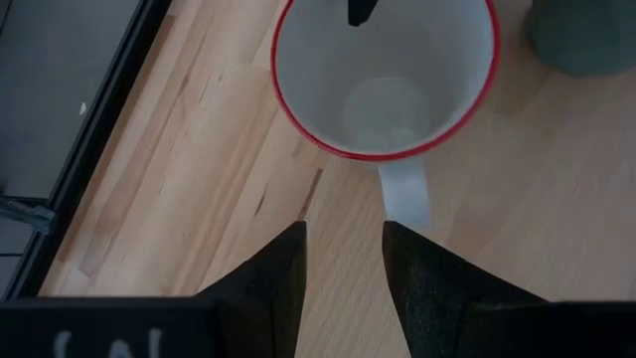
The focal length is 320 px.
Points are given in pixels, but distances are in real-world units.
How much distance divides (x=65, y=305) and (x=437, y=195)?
8.52 inches

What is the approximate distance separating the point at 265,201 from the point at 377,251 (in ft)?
0.376

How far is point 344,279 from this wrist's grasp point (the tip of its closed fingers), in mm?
121

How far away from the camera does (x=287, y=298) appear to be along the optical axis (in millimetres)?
71

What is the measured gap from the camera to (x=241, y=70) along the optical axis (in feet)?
1.042

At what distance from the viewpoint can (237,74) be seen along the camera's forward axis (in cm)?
31.8

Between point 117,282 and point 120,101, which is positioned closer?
point 117,282

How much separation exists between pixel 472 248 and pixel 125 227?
0.322 m

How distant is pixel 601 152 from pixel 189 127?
33.4 centimetres

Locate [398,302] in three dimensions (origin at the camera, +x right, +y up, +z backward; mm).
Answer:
(22, -34, -90)

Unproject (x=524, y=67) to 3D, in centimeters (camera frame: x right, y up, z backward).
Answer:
(13.8, 7.8, -21.6)

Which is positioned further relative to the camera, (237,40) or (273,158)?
(237,40)

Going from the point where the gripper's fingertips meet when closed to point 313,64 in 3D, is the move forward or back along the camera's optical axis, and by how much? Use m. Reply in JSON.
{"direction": "forward", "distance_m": 0.037}

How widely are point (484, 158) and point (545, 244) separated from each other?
2.55 inches

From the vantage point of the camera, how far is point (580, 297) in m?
0.185

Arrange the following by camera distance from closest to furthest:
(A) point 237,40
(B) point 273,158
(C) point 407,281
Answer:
(C) point 407,281 < (B) point 273,158 < (A) point 237,40

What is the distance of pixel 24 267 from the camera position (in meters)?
0.339

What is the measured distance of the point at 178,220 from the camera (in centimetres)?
31.1

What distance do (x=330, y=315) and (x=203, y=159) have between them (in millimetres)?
191

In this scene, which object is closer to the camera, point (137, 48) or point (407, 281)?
point (407, 281)

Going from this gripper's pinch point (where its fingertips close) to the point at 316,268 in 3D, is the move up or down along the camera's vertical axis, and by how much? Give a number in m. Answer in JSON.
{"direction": "down", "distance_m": 0.042}

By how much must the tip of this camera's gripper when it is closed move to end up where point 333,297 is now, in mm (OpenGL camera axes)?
(-1, -60, -110)

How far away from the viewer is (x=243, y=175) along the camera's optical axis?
299mm

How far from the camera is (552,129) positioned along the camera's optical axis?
0.681 ft

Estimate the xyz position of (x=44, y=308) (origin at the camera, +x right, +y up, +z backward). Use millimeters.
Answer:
(-29, -13, -34)

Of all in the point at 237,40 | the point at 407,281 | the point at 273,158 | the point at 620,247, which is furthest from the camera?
the point at 237,40

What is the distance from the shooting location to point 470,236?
212 millimetres
